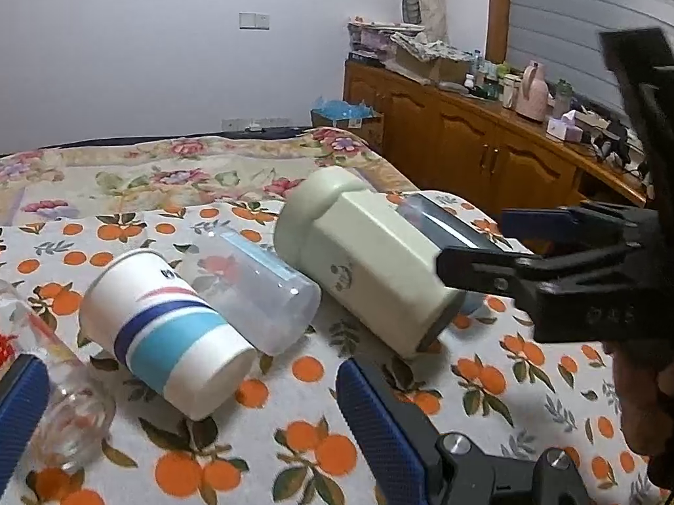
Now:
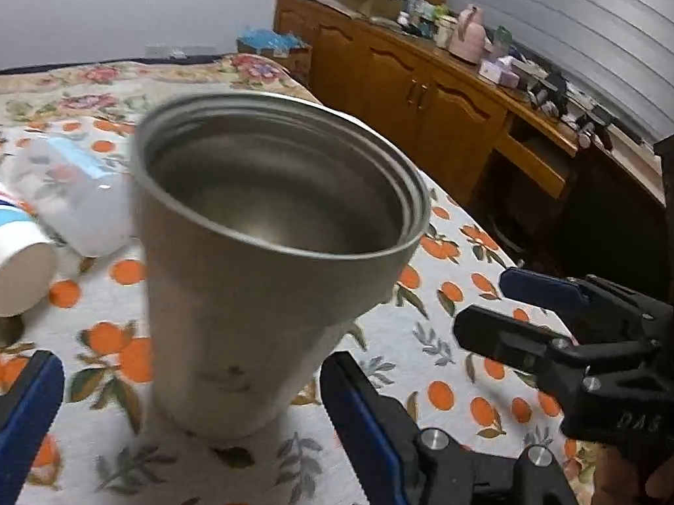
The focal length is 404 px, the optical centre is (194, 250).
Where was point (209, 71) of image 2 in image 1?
[292, 145]
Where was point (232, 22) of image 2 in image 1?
[305, 93]
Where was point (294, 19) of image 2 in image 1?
[365, 89]
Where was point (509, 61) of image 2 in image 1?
[573, 116]
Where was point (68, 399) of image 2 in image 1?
[275, 498]
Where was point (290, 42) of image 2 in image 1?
[363, 112]
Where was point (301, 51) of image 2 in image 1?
[374, 120]
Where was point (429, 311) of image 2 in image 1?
[554, 384]
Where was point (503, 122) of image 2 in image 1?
[572, 180]
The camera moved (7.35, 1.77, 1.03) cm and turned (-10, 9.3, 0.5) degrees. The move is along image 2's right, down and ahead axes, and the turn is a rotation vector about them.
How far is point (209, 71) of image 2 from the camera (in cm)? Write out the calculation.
Same point in image 1: (292, 145)
Lens distortion: too large to triangulate
Estimated depth ~ 131.5 cm
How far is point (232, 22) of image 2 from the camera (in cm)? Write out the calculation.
Same point in image 1: (305, 93)
Lens distortion: too large to triangulate
Estimated depth ~ 205.1 cm
